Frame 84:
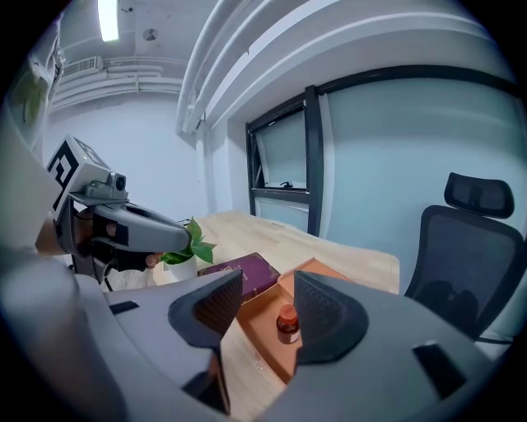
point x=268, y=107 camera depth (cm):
103.4
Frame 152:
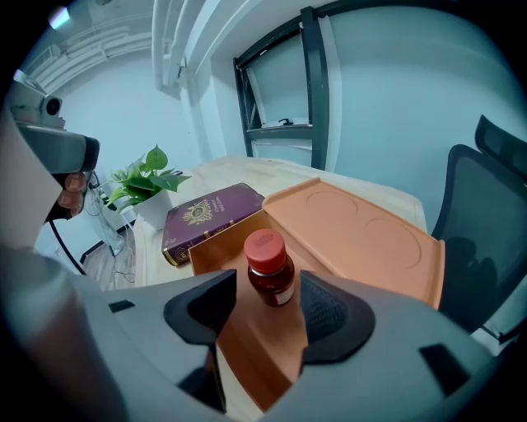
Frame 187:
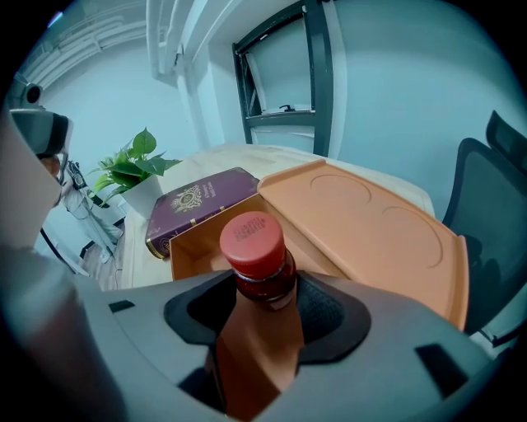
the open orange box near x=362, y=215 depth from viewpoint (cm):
11.1
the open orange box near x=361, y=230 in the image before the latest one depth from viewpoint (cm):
13.4
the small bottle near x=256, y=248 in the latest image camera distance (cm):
6.5
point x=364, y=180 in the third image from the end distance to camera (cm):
69.6
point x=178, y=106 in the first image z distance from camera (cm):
100.6
